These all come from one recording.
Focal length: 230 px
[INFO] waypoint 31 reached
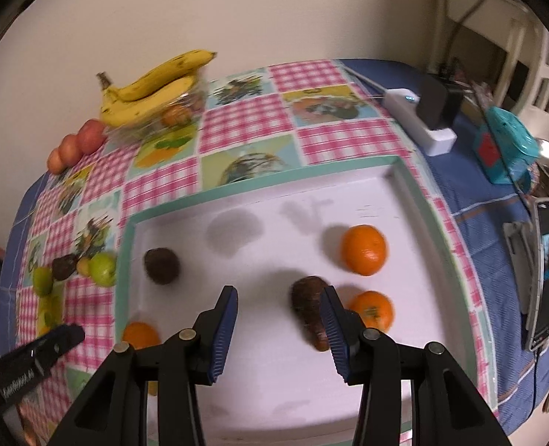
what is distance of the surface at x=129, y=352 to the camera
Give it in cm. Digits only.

6.0

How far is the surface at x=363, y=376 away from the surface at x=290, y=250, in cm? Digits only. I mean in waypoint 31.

14.0

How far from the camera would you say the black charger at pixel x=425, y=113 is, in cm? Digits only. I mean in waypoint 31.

20.8

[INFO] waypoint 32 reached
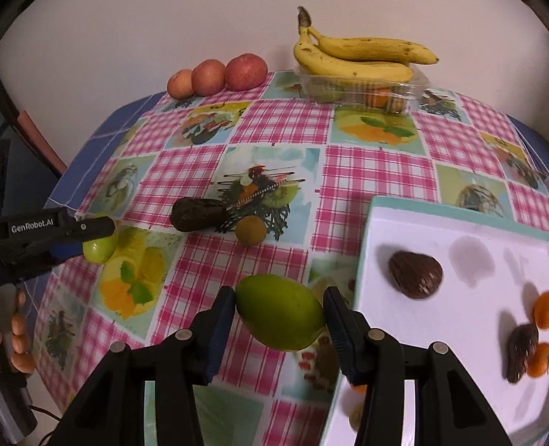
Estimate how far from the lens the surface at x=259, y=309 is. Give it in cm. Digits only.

9.7

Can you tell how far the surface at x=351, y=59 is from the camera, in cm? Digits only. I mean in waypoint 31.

37.8

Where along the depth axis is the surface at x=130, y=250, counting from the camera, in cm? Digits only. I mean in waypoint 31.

20.5

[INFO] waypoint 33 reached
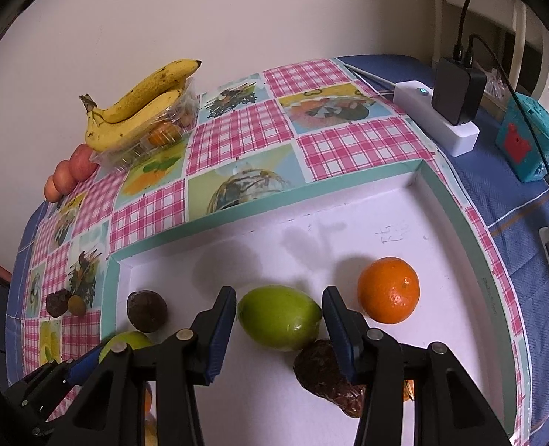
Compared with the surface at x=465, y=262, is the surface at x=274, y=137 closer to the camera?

no

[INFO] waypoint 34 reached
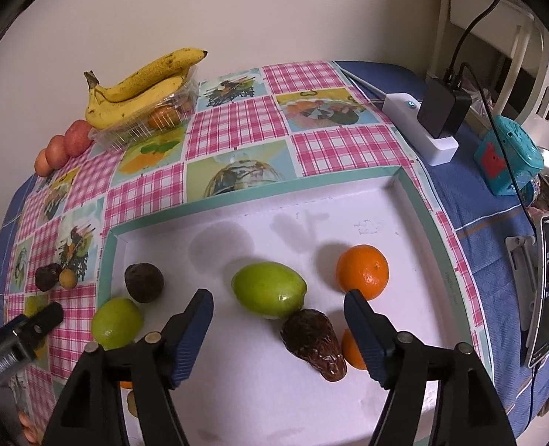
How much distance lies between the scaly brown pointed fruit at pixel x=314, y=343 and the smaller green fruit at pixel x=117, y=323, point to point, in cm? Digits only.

14.7

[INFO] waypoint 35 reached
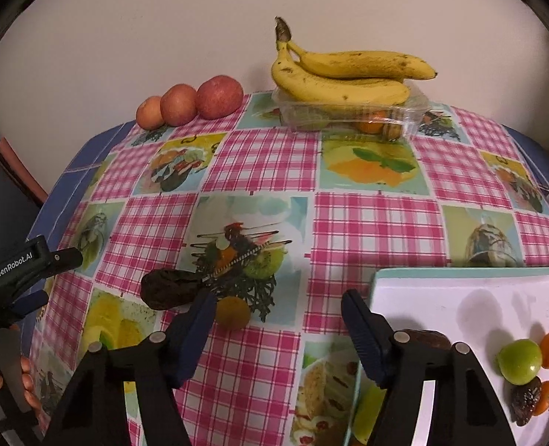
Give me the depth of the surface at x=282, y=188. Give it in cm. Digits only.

22.1

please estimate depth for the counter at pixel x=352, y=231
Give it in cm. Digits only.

18.6

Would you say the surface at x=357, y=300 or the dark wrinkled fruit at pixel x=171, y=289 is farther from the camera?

dark wrinkled fruit at pixel x=171, y=289

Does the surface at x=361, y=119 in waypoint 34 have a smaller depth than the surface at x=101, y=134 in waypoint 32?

yes

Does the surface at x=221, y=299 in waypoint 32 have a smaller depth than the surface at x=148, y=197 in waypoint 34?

yes

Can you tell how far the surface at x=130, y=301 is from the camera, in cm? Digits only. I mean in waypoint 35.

18.7

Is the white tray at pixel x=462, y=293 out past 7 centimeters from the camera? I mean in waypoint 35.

yes

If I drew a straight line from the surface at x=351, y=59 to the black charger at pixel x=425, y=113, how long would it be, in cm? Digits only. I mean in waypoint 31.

28.2

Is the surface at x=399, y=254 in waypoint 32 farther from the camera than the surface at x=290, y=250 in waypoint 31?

no

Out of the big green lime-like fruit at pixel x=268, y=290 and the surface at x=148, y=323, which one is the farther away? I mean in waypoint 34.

surface at x=148, y=323

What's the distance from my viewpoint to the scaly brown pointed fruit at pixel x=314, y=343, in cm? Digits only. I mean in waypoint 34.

12.2

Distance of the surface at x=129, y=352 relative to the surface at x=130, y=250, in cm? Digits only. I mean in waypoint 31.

17.8

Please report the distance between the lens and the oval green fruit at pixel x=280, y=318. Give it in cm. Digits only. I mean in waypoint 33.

10.8

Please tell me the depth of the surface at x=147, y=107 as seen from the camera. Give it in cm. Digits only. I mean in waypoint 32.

46.1

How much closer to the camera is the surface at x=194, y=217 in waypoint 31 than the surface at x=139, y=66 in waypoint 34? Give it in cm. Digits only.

7.5

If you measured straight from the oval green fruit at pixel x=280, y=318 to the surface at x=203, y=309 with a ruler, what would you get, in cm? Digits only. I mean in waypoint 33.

7.8

